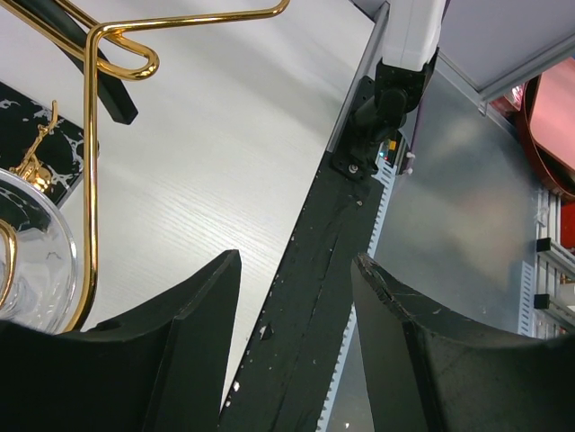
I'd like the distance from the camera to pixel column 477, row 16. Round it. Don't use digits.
sixty-three centimetres
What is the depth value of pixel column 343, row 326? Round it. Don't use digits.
forty-five centimetres
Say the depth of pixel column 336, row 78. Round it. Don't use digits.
fifty-seven centimetres
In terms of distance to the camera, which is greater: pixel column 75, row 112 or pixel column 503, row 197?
pixel column 503, row 197
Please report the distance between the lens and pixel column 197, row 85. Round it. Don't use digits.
forty-five centimetres
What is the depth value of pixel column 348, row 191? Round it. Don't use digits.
fifty-two centimetres
